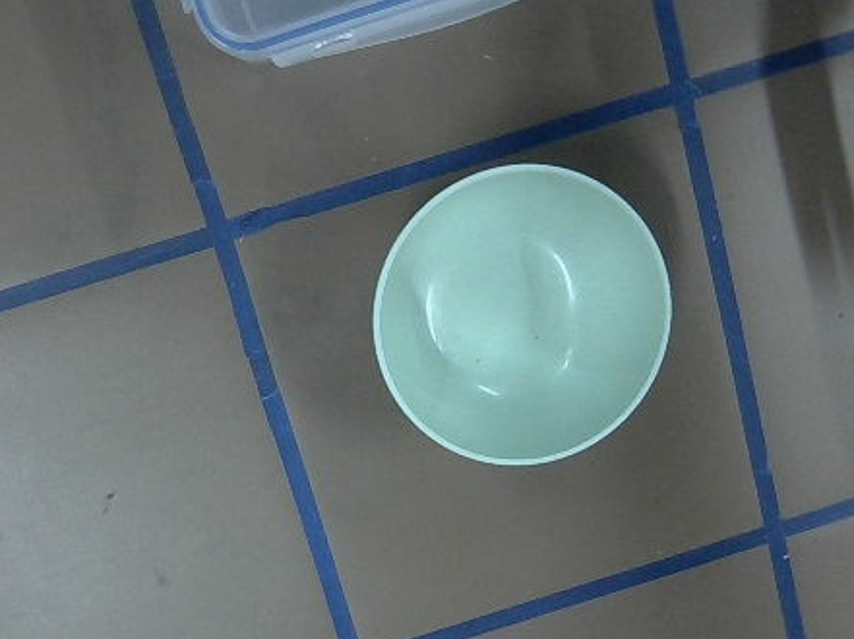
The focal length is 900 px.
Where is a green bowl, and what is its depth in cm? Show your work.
Position in the image: (523, 306)
Edges: (522, 165), (522, 463)
Apparent span = 463 - 165 = 298 px
Real span ~ 13.5 cm
Distance from the camera = focal length * real span / apparent span = 900 * 13.5 / 298 = 40.8 cm
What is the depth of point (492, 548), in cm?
47.9
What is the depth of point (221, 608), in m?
0.473
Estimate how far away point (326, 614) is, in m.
0.478
